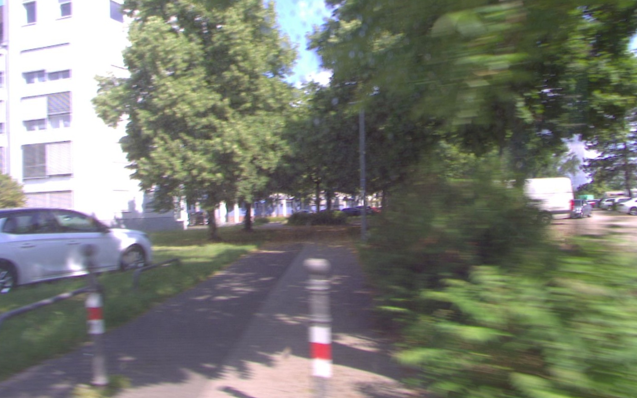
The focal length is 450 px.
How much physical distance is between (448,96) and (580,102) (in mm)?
13253

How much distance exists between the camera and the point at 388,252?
17.1 feet

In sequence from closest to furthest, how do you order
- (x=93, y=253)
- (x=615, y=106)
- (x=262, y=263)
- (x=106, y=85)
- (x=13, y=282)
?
(x=13, y=282)
(x=93, y=253)
(x=262, y=263)
(x=615, y=106)
(x=106, y=85)

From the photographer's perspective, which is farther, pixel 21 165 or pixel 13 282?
pixel 21 165

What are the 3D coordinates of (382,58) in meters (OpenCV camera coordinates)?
(0.41, -0.86, 2.86)

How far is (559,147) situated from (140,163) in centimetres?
1652

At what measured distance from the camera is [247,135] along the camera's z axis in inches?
675

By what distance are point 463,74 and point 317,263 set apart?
7.53m

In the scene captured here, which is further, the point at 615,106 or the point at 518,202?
the point at 615,106

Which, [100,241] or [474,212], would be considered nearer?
[474,212]

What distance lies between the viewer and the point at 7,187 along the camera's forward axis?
27938 mm

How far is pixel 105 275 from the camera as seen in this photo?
8357 millimetres

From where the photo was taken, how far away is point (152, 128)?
53.3 feet

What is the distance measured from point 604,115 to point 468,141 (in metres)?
5.65

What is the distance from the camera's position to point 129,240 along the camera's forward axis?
1030 centimetres

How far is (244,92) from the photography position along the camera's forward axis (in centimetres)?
2133

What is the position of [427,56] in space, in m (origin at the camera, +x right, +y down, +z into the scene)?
(0.65, -0.82, 2.63)

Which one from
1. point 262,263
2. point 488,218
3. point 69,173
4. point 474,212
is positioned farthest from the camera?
point 69,173

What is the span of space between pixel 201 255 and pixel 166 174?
574cm

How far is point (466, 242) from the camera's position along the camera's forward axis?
17.5 feet

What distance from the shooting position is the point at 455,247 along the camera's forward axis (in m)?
4.74

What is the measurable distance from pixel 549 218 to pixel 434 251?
4.58ft

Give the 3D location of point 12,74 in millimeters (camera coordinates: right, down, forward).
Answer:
(-20924, -8180, 32521)
